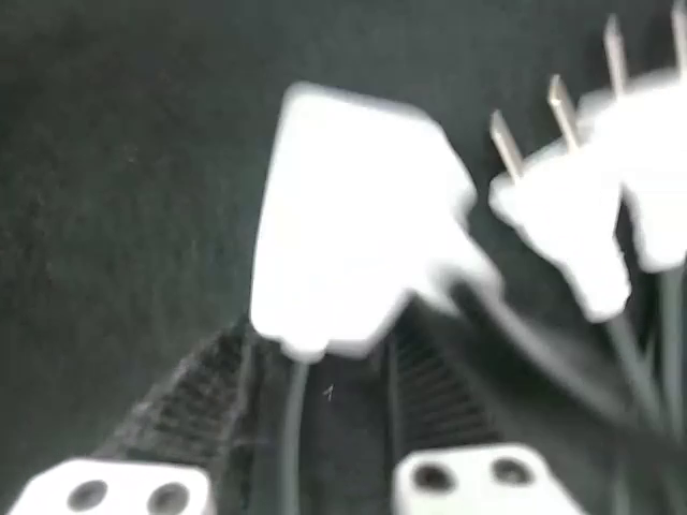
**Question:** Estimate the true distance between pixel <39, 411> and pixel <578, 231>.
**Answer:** 5.6 inches

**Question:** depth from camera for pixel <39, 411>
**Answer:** 5.2 inches

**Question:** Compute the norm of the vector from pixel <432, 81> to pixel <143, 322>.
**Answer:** 3.5 inches

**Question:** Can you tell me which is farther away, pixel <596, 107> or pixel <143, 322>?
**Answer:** pixel <143, 322>

